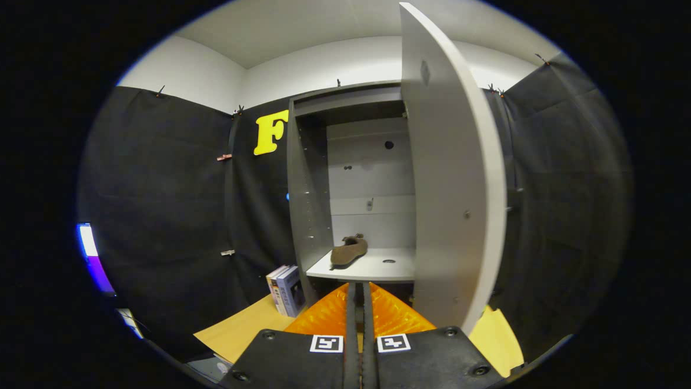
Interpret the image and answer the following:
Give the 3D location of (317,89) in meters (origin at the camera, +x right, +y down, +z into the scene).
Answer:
(-0.198, -0.794, 1.090)

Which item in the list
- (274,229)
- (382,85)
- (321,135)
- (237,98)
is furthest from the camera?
(237,98)

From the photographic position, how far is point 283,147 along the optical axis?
3.589ft

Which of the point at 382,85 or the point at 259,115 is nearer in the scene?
the point at 382,85

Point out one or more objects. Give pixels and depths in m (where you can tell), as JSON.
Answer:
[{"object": "lit screen", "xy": [89, 248]}, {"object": "brown shoe", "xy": [349, 250], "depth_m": 0.584}, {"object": "tan wooden tabletop", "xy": [242, 333]}, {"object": "grey shoe cabinet", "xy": [310, 180], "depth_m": 0.635}]

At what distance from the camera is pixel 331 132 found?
792 millimetres

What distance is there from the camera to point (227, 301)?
0.910 m

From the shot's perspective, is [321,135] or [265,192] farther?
[265,192]

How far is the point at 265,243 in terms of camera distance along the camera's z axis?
1088 mm

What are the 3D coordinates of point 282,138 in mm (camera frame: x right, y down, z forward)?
(-388, -395, 1098)

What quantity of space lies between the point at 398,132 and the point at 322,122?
0.302 meters

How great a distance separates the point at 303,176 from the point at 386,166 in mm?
328

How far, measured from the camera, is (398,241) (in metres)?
0.735

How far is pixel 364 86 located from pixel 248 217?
1.061 m

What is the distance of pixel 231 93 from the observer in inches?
46.57

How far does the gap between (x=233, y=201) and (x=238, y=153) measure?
14.62 inches

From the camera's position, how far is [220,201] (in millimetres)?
1064

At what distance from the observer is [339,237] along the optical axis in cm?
80.8
